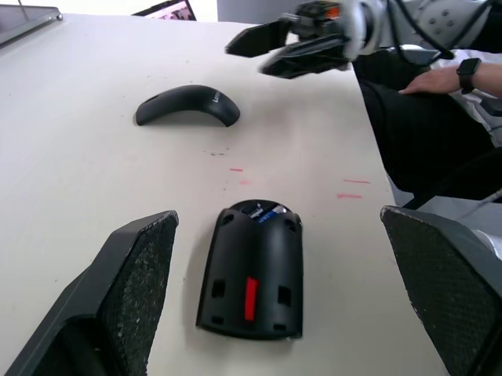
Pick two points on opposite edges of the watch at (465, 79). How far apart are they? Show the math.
Actual size ~ 8.1 cm
Edges: (462, 93), (470, 59)
Apparent size = sqrt((470 - 462)**2 + (93 - 59)**2) = 35 px
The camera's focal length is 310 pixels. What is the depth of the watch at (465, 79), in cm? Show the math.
Depth = focal length * actual size / apparent size = 310 * 8.1 / 35 = 71.7 cm
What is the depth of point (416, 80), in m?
0.815
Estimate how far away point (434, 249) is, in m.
0.075
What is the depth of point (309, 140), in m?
0.313
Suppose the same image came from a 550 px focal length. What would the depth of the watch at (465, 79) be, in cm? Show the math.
Depth = focal length * actual size / apparent size = 550 * 8.1 / 35 = 127.3 cm
